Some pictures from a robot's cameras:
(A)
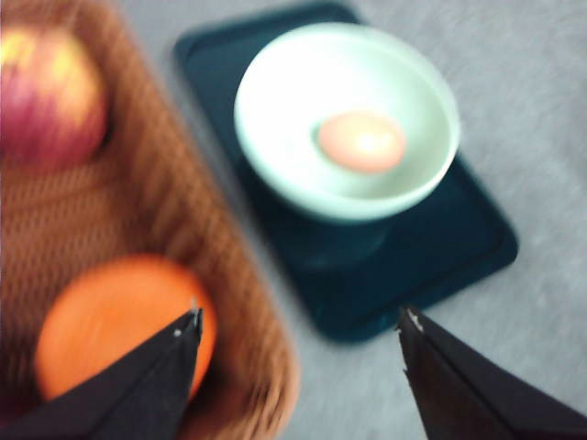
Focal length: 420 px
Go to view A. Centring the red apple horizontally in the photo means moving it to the right.
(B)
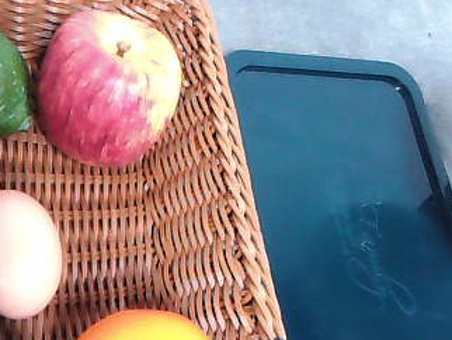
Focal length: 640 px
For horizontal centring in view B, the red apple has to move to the right.
